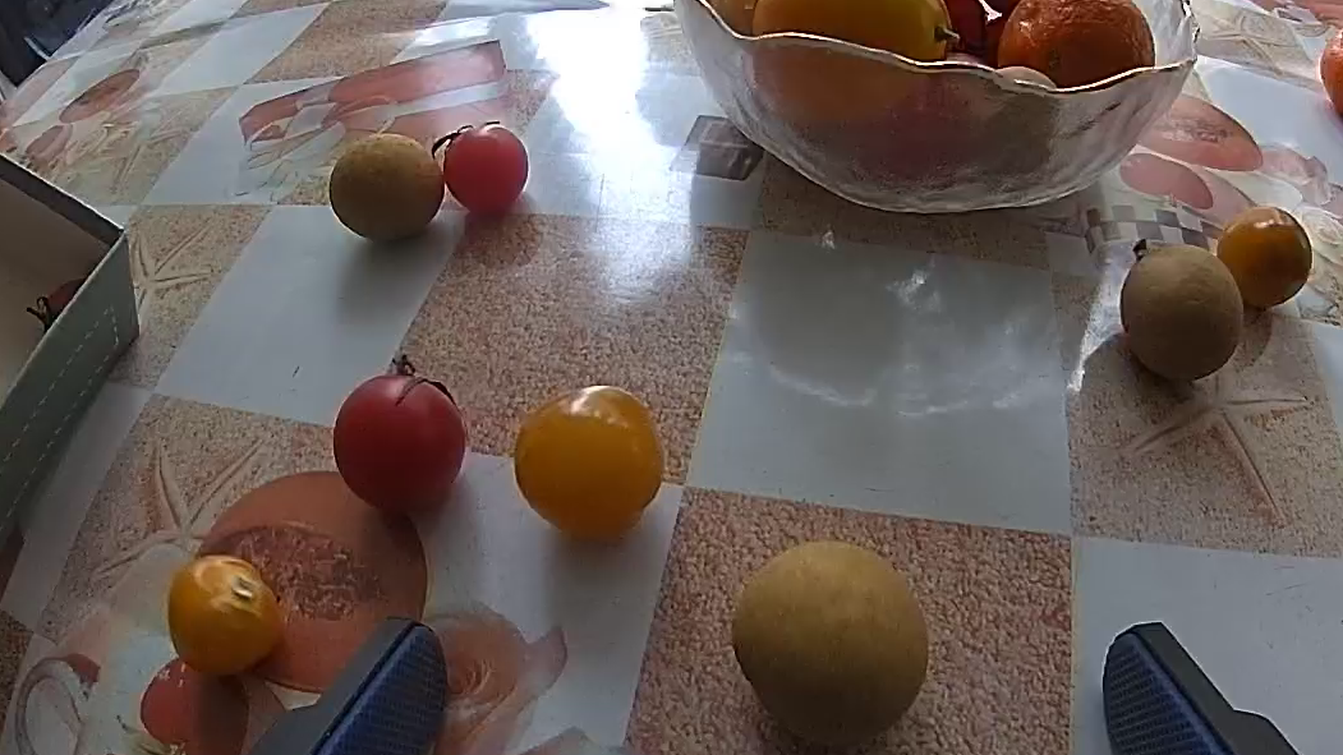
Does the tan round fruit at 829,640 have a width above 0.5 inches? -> Yes.
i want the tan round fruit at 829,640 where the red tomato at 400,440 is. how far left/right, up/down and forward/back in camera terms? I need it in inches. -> 2.6 inches left, then 0.9 inches up, then 0.9 inches forward.
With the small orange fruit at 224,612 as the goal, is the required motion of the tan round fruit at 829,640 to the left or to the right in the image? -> Left.
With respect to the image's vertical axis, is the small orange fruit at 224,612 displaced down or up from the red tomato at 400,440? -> Down.
